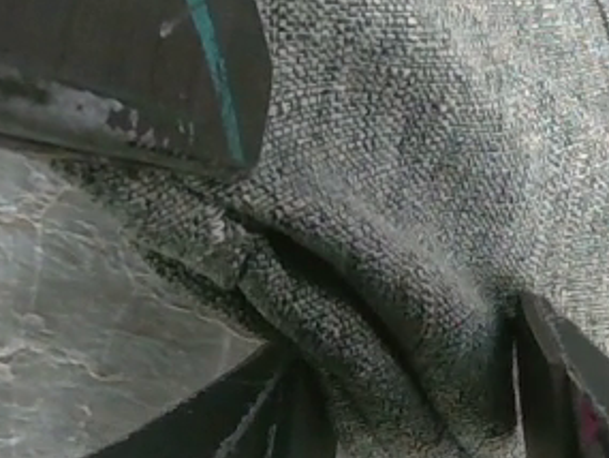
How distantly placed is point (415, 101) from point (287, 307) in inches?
1.40

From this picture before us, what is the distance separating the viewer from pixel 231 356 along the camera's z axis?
0.154m

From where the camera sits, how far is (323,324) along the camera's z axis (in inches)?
4.92

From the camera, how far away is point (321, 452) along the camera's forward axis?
4.81 inches

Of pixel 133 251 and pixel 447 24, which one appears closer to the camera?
pixel 447 24

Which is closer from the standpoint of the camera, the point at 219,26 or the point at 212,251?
the point at 219,26

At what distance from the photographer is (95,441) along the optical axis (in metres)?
0.147

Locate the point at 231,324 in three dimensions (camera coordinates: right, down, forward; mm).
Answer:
(-12, 17, 154)

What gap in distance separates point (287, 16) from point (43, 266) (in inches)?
2.42

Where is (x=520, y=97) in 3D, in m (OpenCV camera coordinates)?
(0.036, -0.022, 0.136)

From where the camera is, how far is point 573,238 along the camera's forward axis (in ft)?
0.465

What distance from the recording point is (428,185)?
0.420 feet

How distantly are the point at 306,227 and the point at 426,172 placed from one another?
0.079 feet

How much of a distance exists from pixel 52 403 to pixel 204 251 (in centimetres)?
5.0

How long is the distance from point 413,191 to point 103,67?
7.0 cm

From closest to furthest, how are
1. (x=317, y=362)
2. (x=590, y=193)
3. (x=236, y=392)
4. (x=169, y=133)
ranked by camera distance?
(x=169, y=133) → (x=236, y=392) → (x=317, y=362) → (x=590, y=193)

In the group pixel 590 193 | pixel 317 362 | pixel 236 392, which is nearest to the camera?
pixel 236 392

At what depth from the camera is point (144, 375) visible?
0.490 feet

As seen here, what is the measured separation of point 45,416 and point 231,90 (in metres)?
0.083

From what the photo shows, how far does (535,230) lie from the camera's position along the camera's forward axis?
0.451 feet

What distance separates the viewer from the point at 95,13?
63mm

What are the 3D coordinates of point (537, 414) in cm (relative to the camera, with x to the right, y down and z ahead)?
(3.3, 2.7, 11.8)

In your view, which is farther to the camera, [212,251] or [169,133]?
[212,251]
